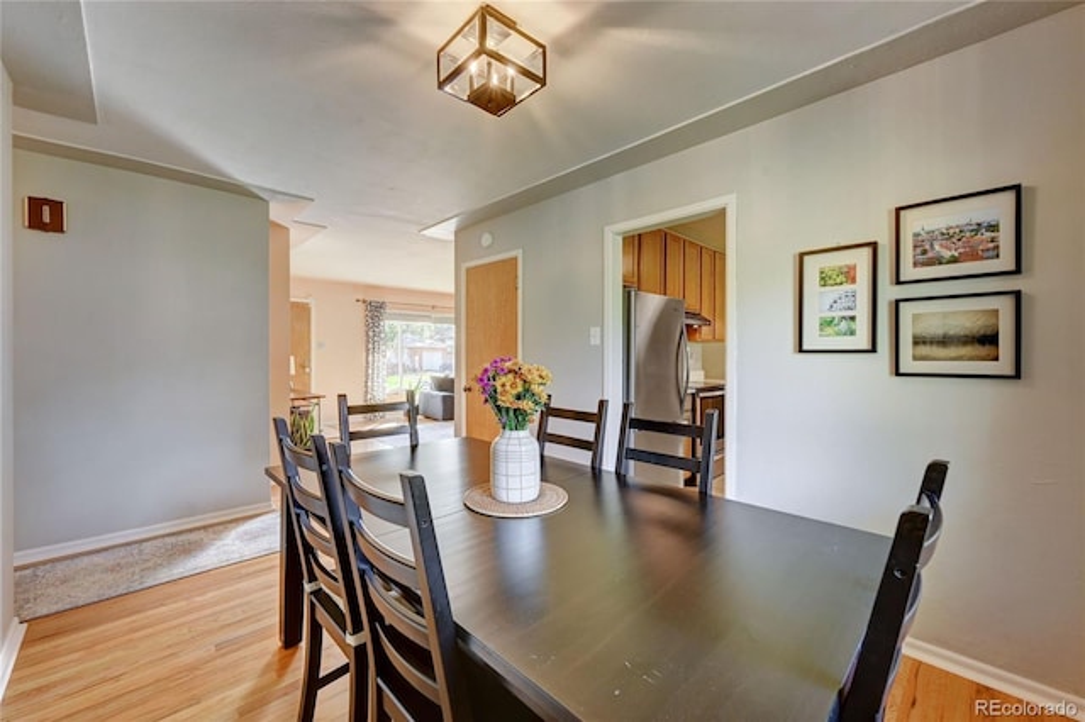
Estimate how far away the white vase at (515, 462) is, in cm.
146.1
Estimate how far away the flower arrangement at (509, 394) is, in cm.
149.7
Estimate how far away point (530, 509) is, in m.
1.438
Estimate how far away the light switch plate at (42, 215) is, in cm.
259.2
